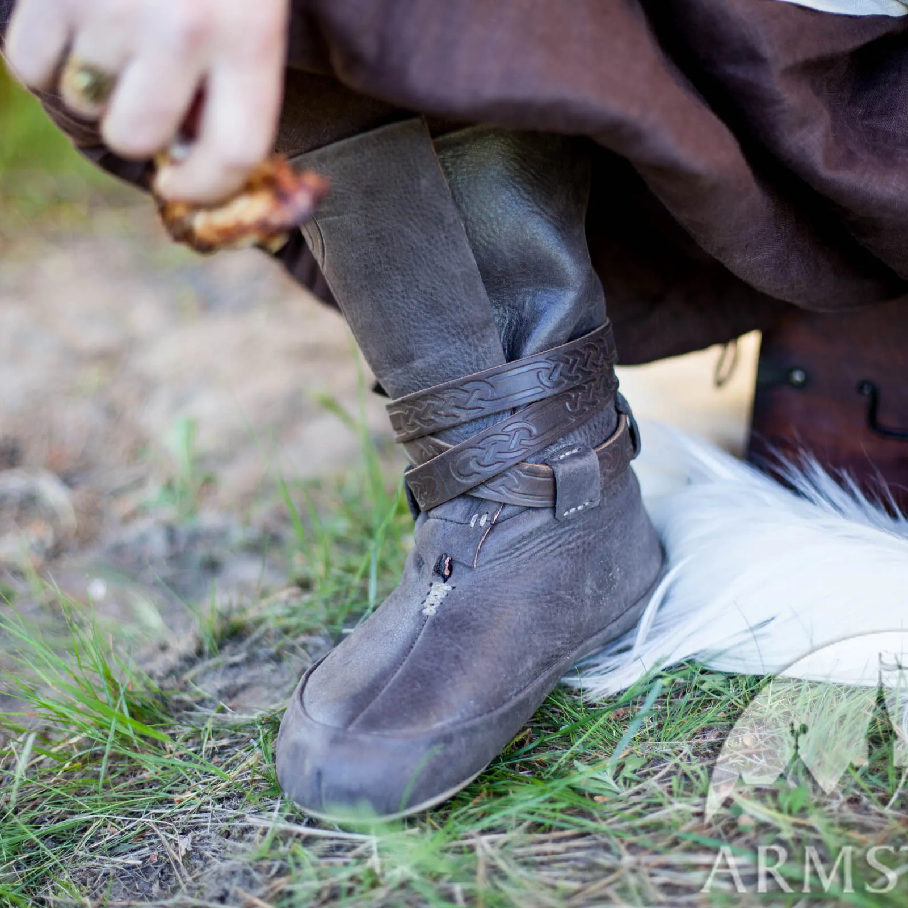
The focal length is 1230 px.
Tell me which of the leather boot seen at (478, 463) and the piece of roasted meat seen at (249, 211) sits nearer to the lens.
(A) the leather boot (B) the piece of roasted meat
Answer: (B) the piece of roasted meat
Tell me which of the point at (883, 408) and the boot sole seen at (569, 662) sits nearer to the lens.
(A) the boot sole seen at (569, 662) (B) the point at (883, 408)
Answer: (A) the boot sole seen at (569, 662)
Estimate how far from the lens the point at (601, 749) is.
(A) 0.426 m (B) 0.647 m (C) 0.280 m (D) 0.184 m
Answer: (B) 0.647 m
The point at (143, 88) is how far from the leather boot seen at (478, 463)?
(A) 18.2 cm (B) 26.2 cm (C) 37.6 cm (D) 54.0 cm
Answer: (B) 26.2 cm
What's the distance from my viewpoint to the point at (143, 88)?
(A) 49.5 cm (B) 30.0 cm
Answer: (A) 49.5 cm
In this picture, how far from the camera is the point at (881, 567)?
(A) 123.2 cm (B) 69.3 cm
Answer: (B) 69.3 cm
